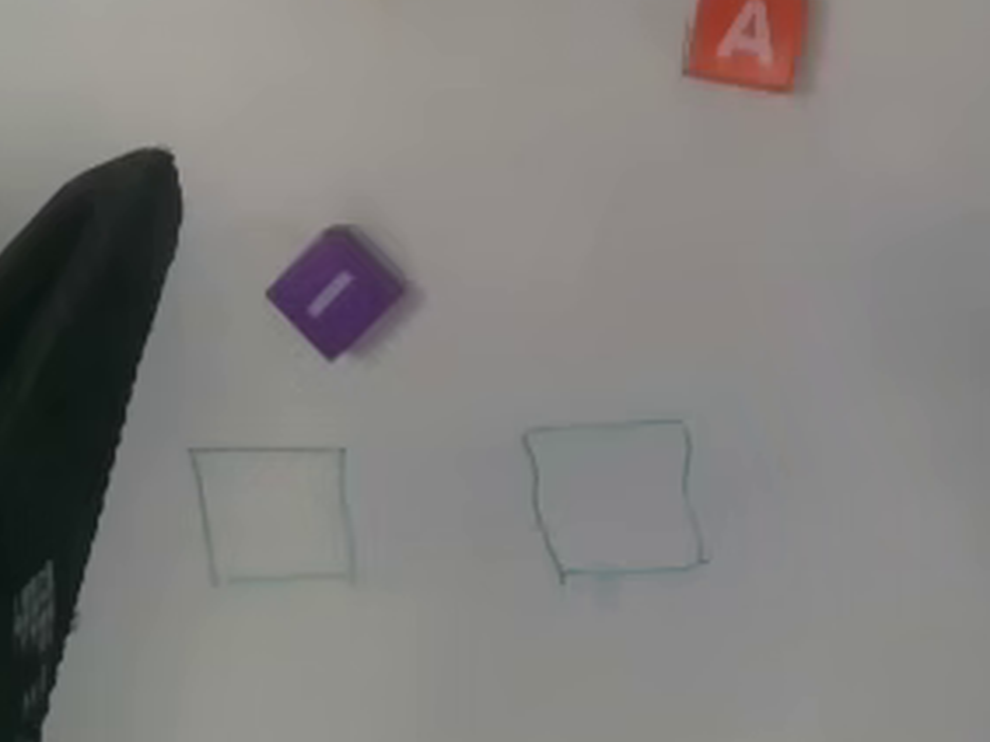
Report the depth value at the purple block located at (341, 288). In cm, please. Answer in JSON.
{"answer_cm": 34.3}
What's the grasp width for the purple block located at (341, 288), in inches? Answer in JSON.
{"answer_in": 1.3}
